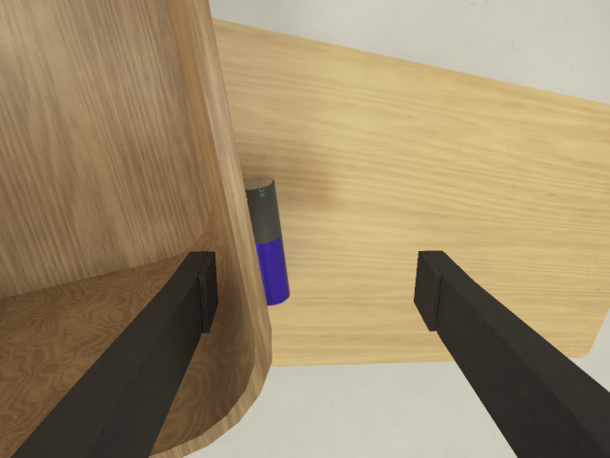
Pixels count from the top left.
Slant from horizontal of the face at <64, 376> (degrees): 90 deg
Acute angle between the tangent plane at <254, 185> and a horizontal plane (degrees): 88 deg
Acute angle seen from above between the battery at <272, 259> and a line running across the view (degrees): 84 deg
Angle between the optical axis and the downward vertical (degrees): 27 deg
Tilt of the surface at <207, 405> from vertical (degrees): 0 deg
